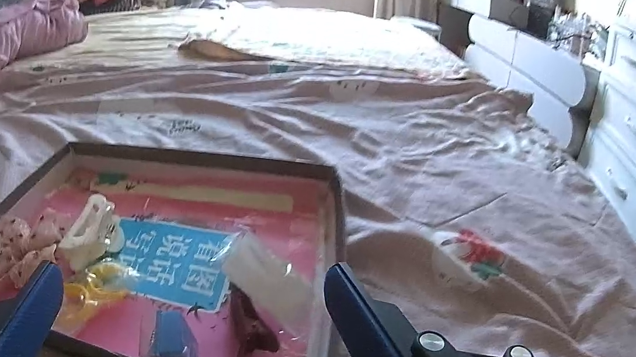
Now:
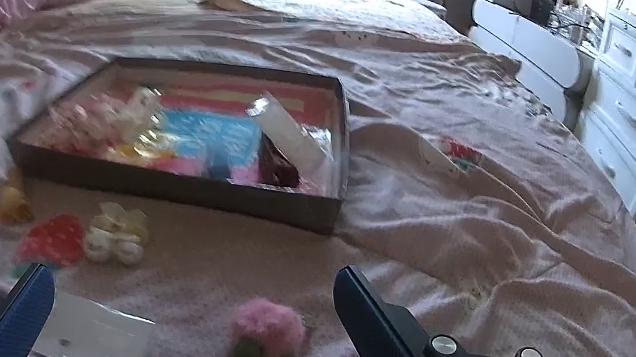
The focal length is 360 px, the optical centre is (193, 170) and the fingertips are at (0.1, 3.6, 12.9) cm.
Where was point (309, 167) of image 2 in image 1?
[293, 314]
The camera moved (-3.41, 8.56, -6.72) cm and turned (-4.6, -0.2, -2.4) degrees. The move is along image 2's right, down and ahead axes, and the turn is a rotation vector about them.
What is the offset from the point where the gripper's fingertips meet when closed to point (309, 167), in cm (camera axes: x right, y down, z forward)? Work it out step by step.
Same point in image 1: (293, 314)
Lens distortion: too large to triangulate
Estimated depth ≈ 29.6 cm
Right of the camera ≈ 10.0 cm
Down from the camera ≈ -0.3 cm
Offset = (right, down, depth) - fingertips = (10.0, -0.3, 29.6) - (0.1, 3.6, 12.9) = (9.9, -3.9, 16.7) cm
Is that point where the fingertips would close? no
